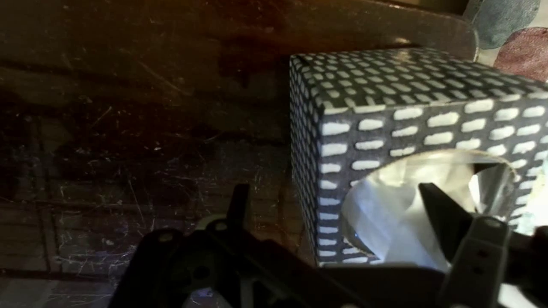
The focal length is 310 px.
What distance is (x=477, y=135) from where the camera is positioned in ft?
0.467

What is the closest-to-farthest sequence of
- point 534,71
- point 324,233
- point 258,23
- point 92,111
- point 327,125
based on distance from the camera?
point 327,125 → point 324,233 → point 258,23 → point 92,111 → point 534,71

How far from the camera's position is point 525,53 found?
0.716m

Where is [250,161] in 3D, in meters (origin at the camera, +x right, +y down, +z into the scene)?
(-0.024, 0.005, 0.298)

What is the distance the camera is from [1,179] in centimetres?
28.3

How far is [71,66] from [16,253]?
0.221 meters

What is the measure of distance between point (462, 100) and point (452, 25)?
5.89 inches

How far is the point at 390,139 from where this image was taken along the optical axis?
139 millimetres

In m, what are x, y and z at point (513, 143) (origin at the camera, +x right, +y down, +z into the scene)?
(0.111, -0.006, 0.146)

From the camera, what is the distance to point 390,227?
0.142m

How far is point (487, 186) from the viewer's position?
0.529ft

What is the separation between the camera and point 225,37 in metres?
0.242

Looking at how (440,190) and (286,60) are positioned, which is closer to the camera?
(440,190)

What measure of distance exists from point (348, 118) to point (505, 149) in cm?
7.9

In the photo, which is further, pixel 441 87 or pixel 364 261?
pixel 364 261

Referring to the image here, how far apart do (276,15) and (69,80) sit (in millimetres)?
169

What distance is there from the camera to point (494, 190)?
0.530ft

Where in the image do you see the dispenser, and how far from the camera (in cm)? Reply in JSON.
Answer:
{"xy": [385, 85], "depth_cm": 15.3}
